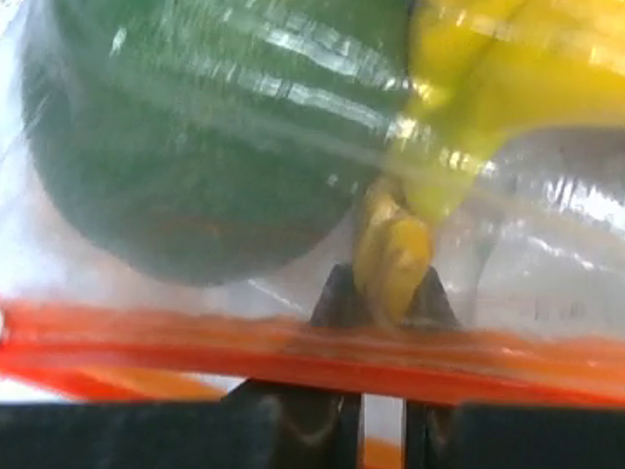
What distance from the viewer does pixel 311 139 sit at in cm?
11.4

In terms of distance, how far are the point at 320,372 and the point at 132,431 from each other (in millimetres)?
56

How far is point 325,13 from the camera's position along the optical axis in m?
0.110

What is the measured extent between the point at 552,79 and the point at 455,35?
1.7cm

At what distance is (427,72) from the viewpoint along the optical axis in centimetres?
11.1

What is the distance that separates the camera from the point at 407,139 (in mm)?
113

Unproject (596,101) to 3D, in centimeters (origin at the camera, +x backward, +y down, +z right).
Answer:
(-10.5, -2.1, 4.6)

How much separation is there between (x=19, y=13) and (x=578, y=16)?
6.00 inches

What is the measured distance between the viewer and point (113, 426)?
0.035m

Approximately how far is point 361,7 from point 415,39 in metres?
0.010

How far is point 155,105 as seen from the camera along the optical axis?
0.380 ft

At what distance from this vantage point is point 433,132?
113 millimetres

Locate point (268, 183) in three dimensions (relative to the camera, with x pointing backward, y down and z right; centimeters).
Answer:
(-11.7, -0.9, -0.7)

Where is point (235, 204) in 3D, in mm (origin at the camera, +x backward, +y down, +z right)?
(-118, -5, -13)

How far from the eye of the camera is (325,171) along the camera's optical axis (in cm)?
11.5

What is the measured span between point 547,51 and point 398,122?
27 mm

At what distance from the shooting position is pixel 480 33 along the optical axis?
10.7 cm
